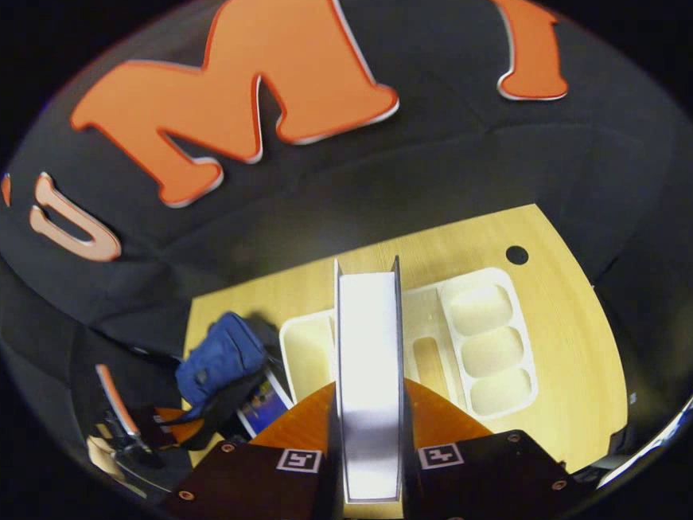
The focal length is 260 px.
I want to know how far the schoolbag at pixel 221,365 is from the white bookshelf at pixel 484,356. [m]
Roughly 0.499 metres
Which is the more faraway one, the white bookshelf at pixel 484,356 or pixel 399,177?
Pixel 399,177
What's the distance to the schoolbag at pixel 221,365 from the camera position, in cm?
Roughly 45.4 centimetres
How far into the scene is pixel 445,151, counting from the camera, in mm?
Roughly 334 millimetres
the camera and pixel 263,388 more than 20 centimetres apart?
Yep
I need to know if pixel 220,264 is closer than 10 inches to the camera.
Nope
